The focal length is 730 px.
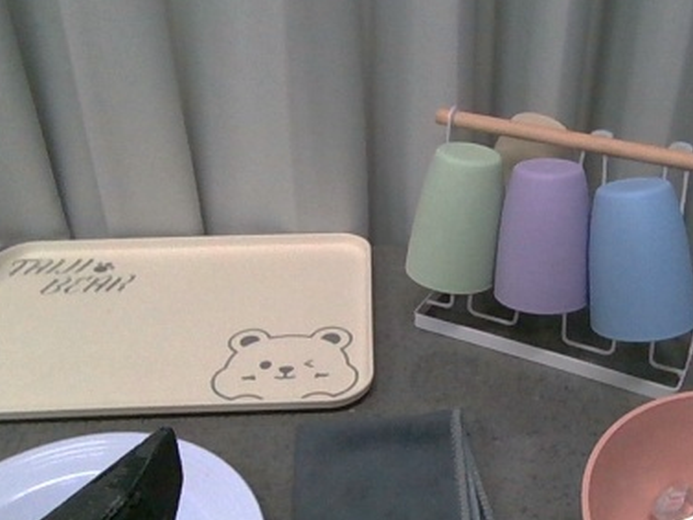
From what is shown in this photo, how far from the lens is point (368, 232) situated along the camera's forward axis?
795mm

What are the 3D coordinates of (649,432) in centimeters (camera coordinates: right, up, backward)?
(17.0, -9.7, -39.4)

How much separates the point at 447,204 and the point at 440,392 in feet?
0.49

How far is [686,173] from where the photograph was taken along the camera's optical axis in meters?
0.53

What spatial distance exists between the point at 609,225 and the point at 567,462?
17.1cm

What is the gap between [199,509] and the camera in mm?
446

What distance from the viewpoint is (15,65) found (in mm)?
722

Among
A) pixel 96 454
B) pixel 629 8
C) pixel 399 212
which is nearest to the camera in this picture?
pixel 96 454

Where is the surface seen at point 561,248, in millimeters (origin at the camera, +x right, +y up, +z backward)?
(161, 8, -537)

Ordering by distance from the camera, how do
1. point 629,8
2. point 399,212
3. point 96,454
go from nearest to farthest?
point 96,454 → point 629,8 → point 399,212

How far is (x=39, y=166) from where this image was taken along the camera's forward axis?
0.77 metres

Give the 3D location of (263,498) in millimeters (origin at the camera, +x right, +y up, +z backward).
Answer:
(-54, -159, -486)

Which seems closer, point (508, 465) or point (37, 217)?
point (508, 465)

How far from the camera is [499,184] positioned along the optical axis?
566mm

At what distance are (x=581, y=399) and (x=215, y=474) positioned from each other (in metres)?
0.28

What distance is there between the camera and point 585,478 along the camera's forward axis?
34.8 cm

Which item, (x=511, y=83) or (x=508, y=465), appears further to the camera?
(x=511, y=83)

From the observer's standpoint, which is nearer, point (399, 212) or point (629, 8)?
point (629, 8)

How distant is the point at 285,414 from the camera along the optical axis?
1.846 feet

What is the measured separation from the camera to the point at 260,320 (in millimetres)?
675

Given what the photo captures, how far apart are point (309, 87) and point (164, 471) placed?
0.64 metres

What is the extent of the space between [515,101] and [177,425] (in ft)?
1.48

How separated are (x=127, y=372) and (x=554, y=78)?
0.48m
